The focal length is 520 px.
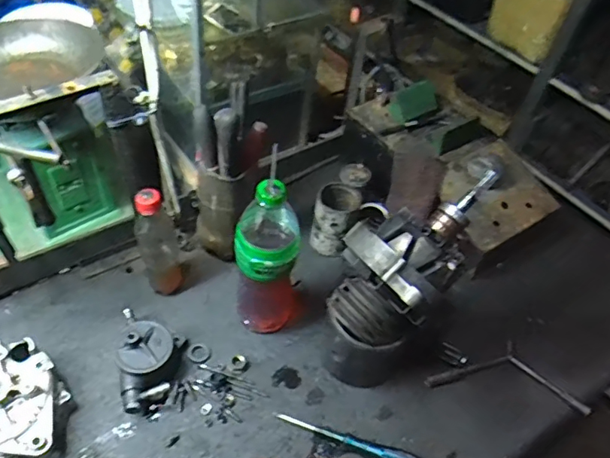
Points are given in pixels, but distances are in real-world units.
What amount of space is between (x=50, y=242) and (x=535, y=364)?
0.82m

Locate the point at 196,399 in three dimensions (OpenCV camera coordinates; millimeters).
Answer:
(-147, 230, 672)

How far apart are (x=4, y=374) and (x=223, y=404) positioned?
0.28 m

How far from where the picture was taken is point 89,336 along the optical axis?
72.1 centimetres

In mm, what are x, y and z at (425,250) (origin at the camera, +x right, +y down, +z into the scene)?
(129, 25, 571)

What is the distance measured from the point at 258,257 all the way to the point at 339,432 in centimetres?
25.9

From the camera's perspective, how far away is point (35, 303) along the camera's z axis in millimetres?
749

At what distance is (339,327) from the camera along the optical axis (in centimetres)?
63.8

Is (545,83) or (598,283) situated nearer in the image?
(598,283)

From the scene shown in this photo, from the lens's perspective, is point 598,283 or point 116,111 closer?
point 116,111

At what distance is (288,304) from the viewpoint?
0.75m

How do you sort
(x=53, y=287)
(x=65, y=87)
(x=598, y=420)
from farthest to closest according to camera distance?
1. (x=598, y=420)
2. (x=53, y=287)
3. (x=65, y=87)

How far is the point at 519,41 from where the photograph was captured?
1.64 metres

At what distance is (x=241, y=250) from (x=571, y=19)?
132.2 centimetres

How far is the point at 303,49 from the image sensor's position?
3.033ft

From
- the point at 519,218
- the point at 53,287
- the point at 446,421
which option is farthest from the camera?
the point at 519,218

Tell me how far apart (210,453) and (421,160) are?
0.53m

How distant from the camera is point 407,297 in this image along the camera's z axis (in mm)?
535

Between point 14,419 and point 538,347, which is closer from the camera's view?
point 14,419

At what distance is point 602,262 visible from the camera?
89.4 cm

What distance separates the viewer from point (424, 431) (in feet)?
2.24

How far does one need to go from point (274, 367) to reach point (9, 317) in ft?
1.32

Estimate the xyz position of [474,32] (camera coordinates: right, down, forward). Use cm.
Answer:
(54.7, -63.8, 177.9)
